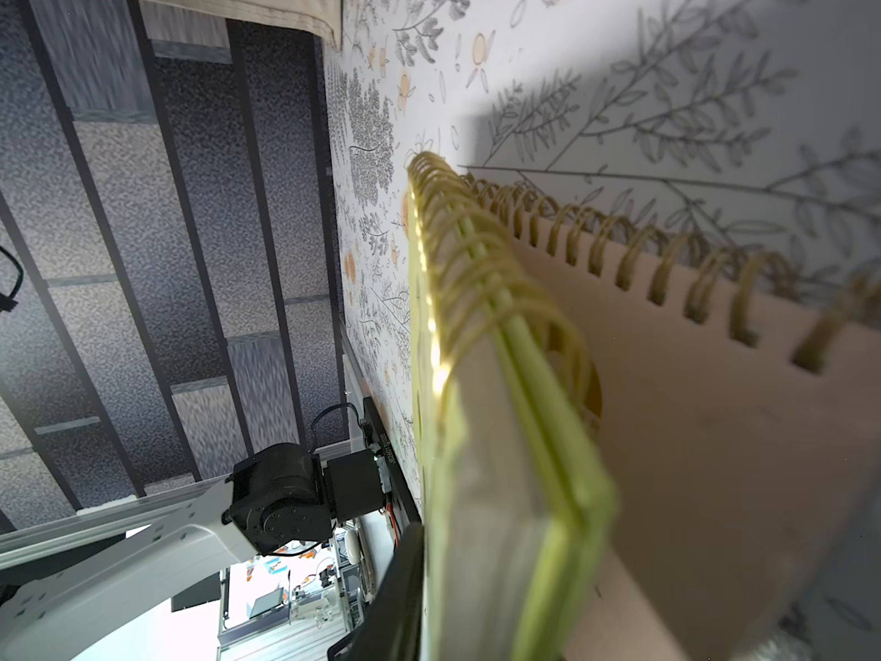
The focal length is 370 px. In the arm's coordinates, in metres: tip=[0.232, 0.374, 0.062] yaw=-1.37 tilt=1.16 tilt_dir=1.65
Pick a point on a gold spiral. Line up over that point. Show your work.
Gold spiral: pixel (513, 202)
Spot straight below the gripper: (604, 483)
Gap right in the picture ≈ -0.053 m
Gap up in the picture ≈ 0.075 m
Picture right, in the arm's axes = (cos(yaw), sin(yaw)) = (cos(-1.37), sin(-1.37)) = (0.199, -0.980)
Picture up, in the arm's axes = (-sin(yaw), cos(yaw)) = (0.980, 0.199)
Move = gap right * picture right + gap up * picture up = -0.053 * (0.199, -0.980) + 0.075 * (0.980, 0.199) = (0.063, 0.067) m
Goal = tip + move = (0.232, 0.374) + (0.063, 0.067) = (0.295, 0.441) m
Length of the move = sqrt(0.063^2 + 0.067^2) = 0.092 m
Lined up already (within 0.02 m)? 0.092 >= 0.02, so no
